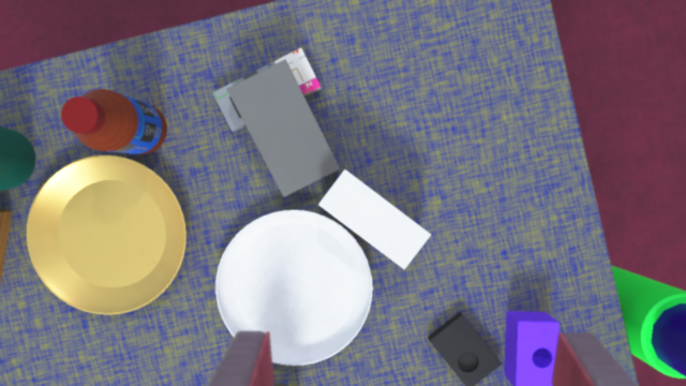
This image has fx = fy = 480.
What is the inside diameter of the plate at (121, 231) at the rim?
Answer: About 16 cm
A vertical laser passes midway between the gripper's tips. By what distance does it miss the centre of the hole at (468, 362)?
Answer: About 19 cm
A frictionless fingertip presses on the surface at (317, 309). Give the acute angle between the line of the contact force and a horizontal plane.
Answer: About 90°
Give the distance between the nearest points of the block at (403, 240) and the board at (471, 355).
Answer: About 9 cm
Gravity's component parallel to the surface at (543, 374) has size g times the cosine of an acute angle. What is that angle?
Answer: About 90°
